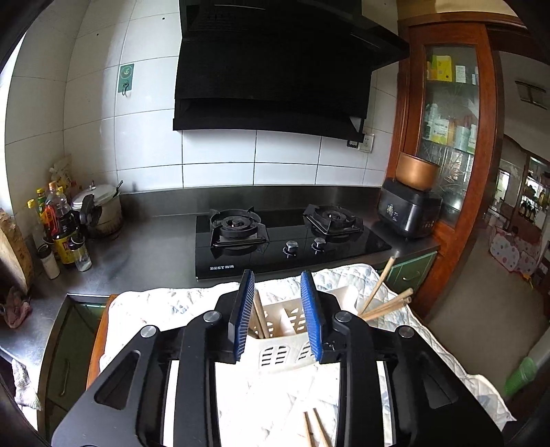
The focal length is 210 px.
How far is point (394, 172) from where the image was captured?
116.6 cm

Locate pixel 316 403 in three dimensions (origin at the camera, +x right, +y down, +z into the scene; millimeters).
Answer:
(66, 307, 259)

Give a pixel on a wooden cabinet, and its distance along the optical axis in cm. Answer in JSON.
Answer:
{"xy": [447, 137], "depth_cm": 81.4}

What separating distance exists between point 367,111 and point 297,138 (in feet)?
1.546

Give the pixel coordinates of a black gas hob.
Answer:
[292, 237]

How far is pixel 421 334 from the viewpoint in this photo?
37.5cm

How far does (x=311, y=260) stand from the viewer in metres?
0.694

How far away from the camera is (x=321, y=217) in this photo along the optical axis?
0.886m

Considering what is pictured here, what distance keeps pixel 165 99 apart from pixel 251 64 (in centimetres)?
38.5

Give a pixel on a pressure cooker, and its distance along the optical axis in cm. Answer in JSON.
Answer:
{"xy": [100, 206], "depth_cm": 58.5}

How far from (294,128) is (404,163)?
0.538m

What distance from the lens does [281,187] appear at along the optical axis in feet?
3.368

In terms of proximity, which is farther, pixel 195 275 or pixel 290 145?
pixel 290 145

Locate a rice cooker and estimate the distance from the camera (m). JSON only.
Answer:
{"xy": [408, 209], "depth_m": 0.829}

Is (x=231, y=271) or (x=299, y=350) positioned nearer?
(x=299, y=350)

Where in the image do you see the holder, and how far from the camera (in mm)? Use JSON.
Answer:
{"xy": [285, 326], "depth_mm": 304}

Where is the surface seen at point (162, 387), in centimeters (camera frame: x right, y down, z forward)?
(-4.0, 5.7, 4.9)

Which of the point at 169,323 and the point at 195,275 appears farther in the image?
the point at 195,275

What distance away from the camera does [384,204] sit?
95.8cm

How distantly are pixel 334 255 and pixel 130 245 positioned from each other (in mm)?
755

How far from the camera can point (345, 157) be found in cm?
108.9

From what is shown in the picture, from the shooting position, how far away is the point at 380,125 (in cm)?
106.4
